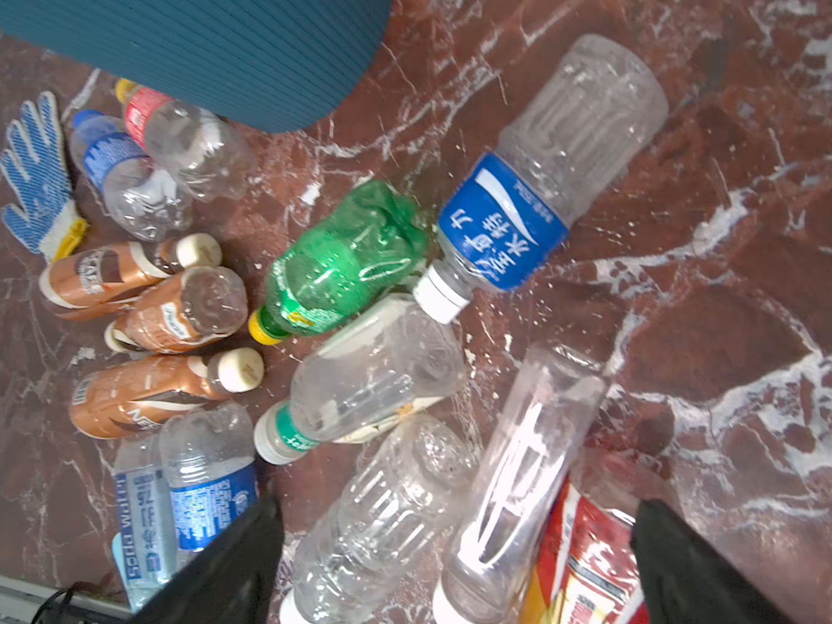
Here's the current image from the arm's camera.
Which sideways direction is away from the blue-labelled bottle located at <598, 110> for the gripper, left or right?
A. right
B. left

B

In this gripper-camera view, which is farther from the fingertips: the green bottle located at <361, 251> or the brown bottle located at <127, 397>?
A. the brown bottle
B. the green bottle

A

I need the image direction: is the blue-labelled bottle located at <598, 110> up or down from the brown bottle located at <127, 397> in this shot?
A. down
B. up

B

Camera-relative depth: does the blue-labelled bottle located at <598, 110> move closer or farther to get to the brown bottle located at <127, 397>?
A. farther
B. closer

A

